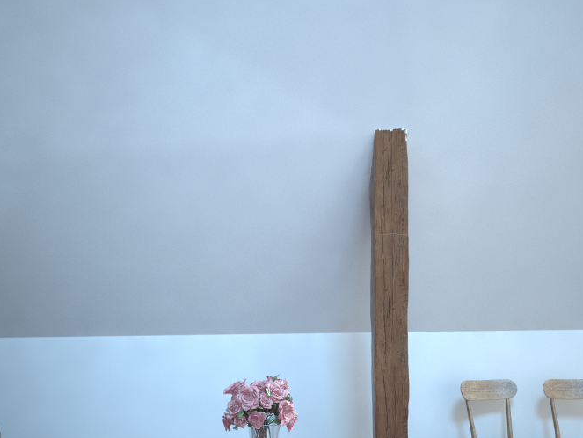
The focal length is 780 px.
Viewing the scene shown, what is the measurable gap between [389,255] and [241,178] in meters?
0.78

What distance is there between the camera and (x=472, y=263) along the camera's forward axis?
3999 mm

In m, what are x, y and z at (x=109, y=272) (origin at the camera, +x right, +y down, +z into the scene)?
(-0.94, 0.27, 3.97)

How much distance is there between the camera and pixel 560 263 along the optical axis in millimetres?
4013

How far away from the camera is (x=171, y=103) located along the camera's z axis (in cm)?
348

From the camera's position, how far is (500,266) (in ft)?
13.2

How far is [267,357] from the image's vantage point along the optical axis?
4204 mm

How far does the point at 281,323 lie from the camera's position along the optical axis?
4.19 metres

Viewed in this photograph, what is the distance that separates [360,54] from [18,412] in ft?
8.56

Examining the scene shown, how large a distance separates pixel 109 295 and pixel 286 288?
36.7 inches

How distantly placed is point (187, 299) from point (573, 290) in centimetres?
201

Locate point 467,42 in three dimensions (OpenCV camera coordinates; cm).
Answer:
(74, -74, 337)

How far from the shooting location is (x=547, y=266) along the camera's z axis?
13.2 ft

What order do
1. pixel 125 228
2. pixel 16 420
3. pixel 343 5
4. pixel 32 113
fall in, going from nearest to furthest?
1. pixel 343 5
2. pixel 32 113
3. pixel 125 228
4. pixel 16 420

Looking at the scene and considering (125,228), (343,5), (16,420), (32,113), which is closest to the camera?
(343,5)

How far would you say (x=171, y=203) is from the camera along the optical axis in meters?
3.76

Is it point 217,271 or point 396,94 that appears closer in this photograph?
point 396,94

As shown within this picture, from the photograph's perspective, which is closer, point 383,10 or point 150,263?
point 383,10

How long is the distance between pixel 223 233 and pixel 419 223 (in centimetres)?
96

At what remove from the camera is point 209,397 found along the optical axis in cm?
417

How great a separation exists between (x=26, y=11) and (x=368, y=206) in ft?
5.79

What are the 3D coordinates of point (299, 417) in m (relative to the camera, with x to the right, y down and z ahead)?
(0.04, 1.07, 4.17)
